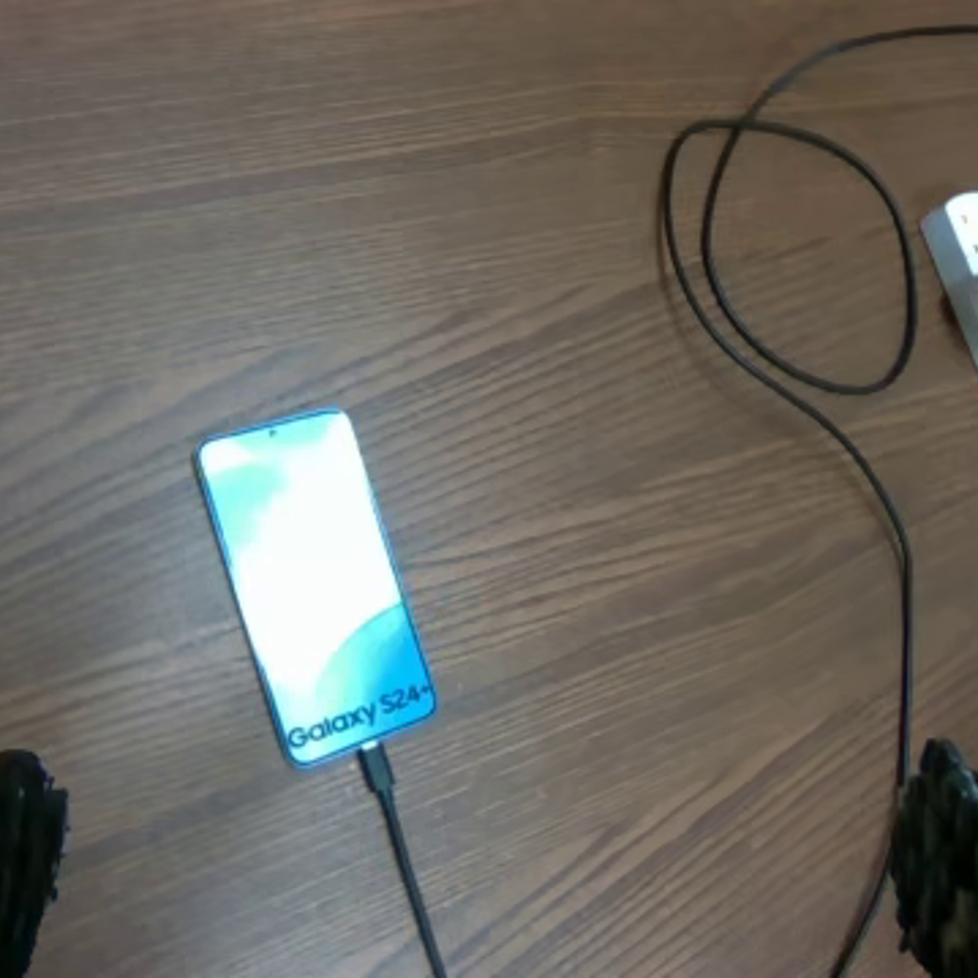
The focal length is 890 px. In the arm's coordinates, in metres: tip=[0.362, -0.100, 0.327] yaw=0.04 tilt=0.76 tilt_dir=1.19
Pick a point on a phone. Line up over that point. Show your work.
Phone: pixel (301, 529)
Spot straight below the gripper: (218, 712)
Offset right in the image ≈ 0.031 m
Offset up in the image ≈ 0.084 m
Image right, in the arm's axes = (cos(yaw), sin(yaw)) = (cos(0.04), sin(0.04)) = (0.999, 0.040)
Image up, in the arm's axes = (-sin(yaw), cos(yaw)) = (-0.040, 0.999)
Move = offset right · image right + offset up · image up = 0.031 · (0.999, 0.040) + 0.084 · (-0.040, 0.999) = (0.028, 0.085) m
Goal = tip + move = (0.362, -0.100) + (0.028, 0.085) = (0.390, -0.015) m
Length of the move = √(0.028² + 0.085²) = 0.089 m
Lined up to begin with (within 0.02 m)? 0.089 ≥ 0.02, so no
